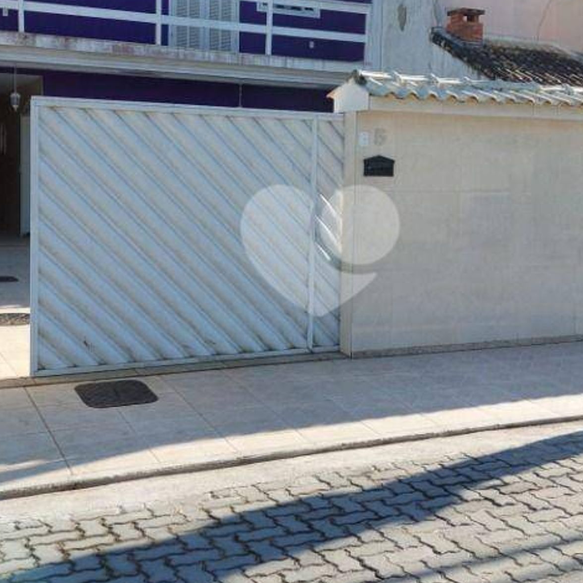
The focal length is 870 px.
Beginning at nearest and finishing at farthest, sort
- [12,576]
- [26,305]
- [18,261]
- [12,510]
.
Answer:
1. [12,576]
2. [12,510]
3. [26,305]
4. [18,261]

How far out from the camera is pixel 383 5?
16.5 meters

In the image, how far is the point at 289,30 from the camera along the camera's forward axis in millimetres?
14696

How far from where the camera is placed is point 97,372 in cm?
717

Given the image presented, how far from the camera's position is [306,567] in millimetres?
4072

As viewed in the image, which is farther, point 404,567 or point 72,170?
point 72,170

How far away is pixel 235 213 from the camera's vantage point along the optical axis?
24.6 ft

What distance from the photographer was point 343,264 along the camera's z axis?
795 cm

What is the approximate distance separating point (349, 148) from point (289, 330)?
1722 millimetres

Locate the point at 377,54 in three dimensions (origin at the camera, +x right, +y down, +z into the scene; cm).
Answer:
(164, -450, 1632)

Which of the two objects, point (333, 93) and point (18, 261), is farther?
point (18, 261)

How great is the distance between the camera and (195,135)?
23.8 feet

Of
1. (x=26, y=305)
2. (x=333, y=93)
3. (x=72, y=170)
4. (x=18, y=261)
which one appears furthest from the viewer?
(x=18, y=261)

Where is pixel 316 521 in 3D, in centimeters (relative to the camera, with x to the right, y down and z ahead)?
(13, 118, 462)

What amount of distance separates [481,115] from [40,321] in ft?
14.4

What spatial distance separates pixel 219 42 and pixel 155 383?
35.1ft

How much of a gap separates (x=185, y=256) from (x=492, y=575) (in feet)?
13.4

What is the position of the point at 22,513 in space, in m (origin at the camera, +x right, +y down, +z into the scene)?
(-1.42, 1.16, 4.71)

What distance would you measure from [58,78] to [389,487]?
1185cm

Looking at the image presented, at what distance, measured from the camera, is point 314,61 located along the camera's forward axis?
1501 cm

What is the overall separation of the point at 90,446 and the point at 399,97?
3982mm

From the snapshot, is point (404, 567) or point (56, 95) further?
point (56, 95)

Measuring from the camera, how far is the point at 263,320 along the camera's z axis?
25.5ft
